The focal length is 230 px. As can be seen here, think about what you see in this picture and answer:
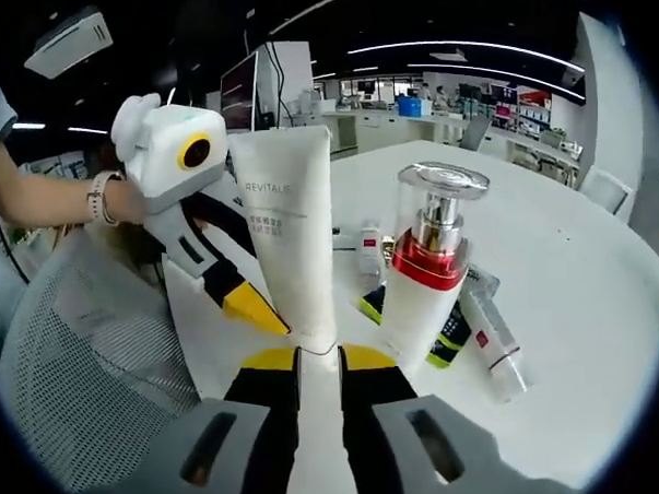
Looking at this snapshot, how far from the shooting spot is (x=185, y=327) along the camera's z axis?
22.3cm

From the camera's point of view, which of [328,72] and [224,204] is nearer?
[224,204]

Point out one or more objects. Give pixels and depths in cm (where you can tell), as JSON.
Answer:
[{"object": "white mesh chair", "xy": [94, 353]}, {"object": "small clear tube", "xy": [489, 349]}, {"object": "red collar", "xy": [428, 277], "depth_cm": 10.0}]

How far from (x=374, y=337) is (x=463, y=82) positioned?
19.434 ft

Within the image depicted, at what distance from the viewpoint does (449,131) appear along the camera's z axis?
2.385 metres

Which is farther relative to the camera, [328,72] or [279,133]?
[328,72]

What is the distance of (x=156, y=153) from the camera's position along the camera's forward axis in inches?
3.98

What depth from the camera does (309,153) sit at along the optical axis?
83 millimetres

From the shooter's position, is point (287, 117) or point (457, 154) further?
point (287, 117)

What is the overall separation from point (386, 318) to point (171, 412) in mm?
219

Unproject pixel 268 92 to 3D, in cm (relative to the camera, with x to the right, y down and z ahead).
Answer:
(-109.7, -282.7, 341.2)

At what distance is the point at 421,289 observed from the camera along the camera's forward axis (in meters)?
0.105

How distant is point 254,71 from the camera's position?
1.423ft

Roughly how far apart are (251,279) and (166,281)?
0.500 ft

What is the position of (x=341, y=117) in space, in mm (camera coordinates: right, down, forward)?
(211, -2121, 3352)

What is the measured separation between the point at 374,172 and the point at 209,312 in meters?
0.522

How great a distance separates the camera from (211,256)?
0.141 m

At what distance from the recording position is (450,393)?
146 mm
